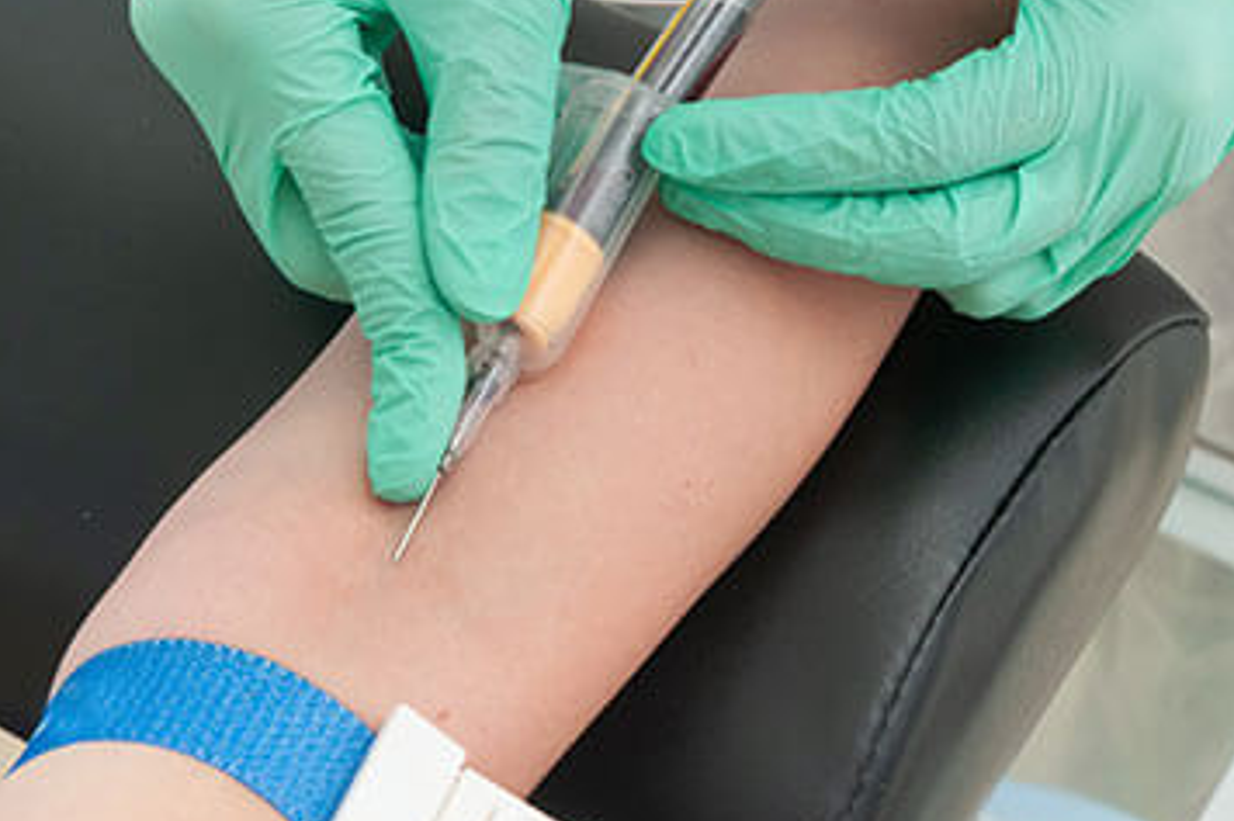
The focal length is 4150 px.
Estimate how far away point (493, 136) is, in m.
0.821
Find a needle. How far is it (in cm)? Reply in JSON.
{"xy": [469, 410], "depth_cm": 80.7}
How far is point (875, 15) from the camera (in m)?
0.888
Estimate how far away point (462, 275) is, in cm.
80.2
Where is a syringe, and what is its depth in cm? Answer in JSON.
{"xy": [618, 161], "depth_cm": 83.0}
